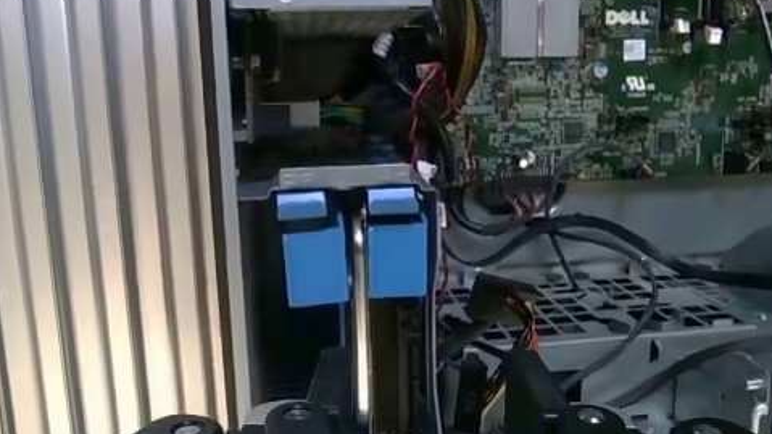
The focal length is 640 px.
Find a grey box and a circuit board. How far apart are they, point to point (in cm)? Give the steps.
Grey box: pixel (539, 5), depth ≈ 34.4 cm
Circuit board: pixel (690, 100), depth ≈ 37.2 cm
Gap across the image ≈ 10.7 cm
Depth gap = 37.2 − 34.4 = 2.8 cm
Distance = √(gap across the image² + depth gap²) = √(10.7² + 2.8²) = 11.1 cm
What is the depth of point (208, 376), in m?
0.391
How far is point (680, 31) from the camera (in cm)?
34.5
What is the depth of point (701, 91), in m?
0.370
